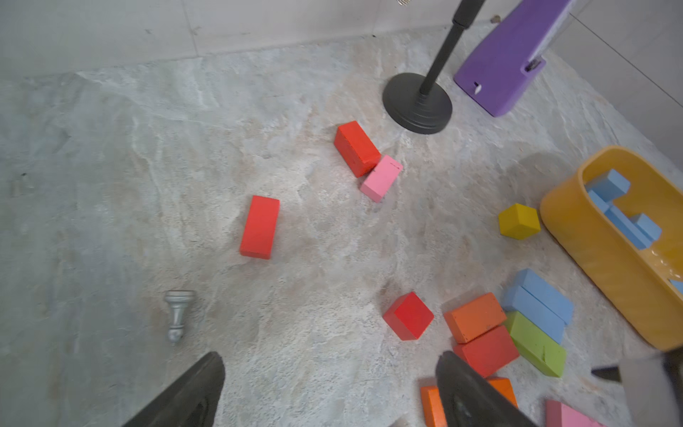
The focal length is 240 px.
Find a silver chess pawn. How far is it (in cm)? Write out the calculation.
Location: (177, 314)
Opposite edges: (179, 290), (179, 339)
Span in pixels = 339 - 290 = 49 px
Physical span ~ 3.8 cm
Depth = focal length * physical span / span in pixels = 240 * 3.8 / 49 = 18.6 cm
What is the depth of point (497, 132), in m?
0.38
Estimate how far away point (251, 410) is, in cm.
19.0
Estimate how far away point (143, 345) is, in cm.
19.5
